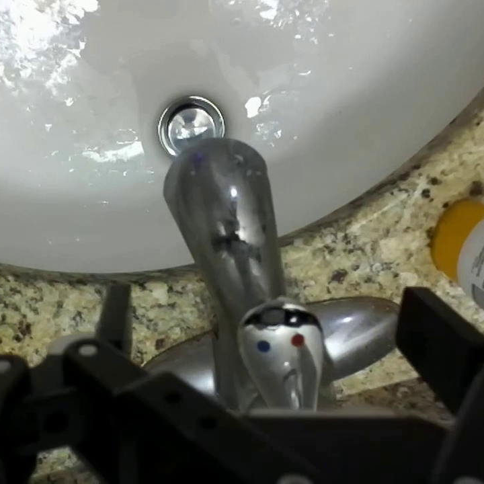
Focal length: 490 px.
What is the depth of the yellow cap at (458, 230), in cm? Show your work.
Actual span: about 3.9 cm
Edge pixels: (437, 268), (475, 201)
Span in the image = sqrt((475 - 437)^2 + (268 - 201)^2) = 77 px
Distance from the camera = focal length * actual span / span in the image = 490 * 3.9 / 77 = 24.8 cm
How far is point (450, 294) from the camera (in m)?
0.279
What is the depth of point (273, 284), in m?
0.198
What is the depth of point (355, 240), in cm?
26.8
